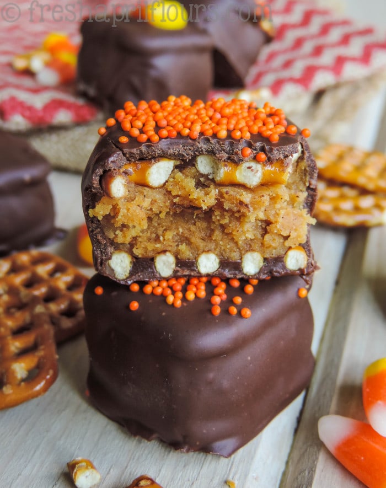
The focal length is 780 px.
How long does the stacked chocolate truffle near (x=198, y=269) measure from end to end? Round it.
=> 2 in.
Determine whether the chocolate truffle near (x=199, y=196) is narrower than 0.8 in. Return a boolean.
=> False
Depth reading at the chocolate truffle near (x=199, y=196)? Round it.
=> 5 in.
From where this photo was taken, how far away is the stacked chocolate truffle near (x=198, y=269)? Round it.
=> 5 in.
